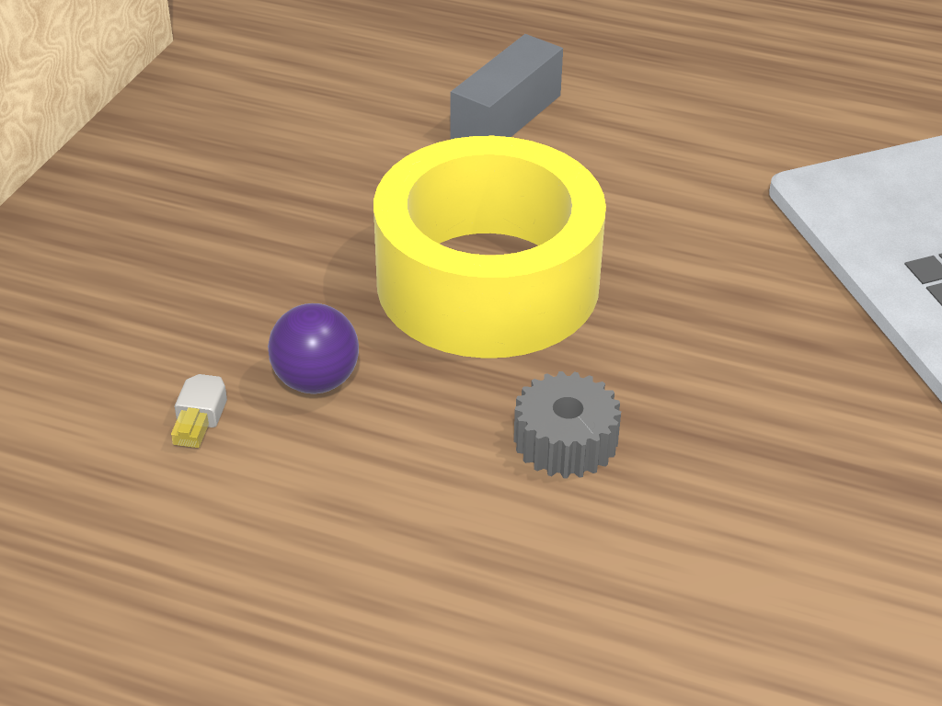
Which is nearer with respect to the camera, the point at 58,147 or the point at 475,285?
the point at 475,285

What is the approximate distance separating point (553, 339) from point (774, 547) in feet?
0.484

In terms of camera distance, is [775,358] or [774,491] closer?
[774,491]

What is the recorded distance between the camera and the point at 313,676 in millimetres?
592

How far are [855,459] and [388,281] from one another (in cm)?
22.2

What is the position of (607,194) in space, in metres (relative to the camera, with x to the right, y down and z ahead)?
(0.070, -0.082, 0.812)

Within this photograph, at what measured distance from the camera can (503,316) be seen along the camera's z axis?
0.704m

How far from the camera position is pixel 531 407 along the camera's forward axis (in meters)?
0.670

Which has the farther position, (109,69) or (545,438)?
(109,69)

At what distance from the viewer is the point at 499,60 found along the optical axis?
2.778 feet

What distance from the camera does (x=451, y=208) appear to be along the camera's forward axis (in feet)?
2.532

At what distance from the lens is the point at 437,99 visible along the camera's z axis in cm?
87.5

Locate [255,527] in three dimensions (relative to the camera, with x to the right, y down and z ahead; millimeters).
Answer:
(-88, 71, 646)

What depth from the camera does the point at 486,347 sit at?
2.351 feet

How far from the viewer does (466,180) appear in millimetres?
764

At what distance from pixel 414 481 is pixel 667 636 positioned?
127mm

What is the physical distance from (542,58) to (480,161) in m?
0.117

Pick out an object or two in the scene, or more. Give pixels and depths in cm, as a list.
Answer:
- block (508, 90): 82.5 cm
- gear (567, 424): 66.3 cm
